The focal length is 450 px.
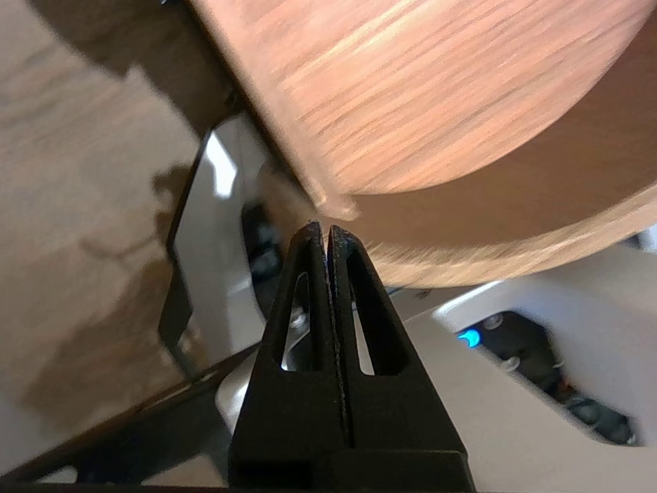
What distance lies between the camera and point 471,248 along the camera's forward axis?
216mm

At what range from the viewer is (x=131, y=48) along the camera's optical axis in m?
0.711

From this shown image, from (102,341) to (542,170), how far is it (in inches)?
33.91

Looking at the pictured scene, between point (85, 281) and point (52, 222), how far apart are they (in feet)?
0.414

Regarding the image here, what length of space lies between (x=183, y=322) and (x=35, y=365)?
47.7cm

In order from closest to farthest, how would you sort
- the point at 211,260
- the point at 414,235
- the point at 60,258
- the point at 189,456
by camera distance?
the point at 414,235 → the point at 189,456 → the point at 211,260 → the point at 60,258

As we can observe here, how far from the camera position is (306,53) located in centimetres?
25.8

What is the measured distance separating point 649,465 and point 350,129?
0.213m

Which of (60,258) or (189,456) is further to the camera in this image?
(60,258)

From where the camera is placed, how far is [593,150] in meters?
0.269

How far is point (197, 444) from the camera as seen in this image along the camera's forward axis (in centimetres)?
31.8

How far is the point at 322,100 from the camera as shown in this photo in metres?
0.269

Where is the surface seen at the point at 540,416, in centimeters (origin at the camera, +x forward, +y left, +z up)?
(17.6, -8.0, -6.5)

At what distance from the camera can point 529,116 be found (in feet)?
1.002

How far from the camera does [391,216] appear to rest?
0.254m

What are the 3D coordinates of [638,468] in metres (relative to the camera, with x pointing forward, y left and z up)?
(0.146, -0.096, -0.069)

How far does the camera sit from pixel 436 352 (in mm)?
234

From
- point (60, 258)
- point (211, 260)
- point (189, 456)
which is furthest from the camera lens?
point (60, 258)

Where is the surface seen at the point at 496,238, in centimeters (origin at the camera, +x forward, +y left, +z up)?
(22.4, -8.1, 0.4)

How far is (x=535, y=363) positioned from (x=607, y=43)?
239 mm

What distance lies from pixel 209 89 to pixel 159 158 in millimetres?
151

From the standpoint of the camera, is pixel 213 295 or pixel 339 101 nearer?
pixel 339 101

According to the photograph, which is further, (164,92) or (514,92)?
(164,92)
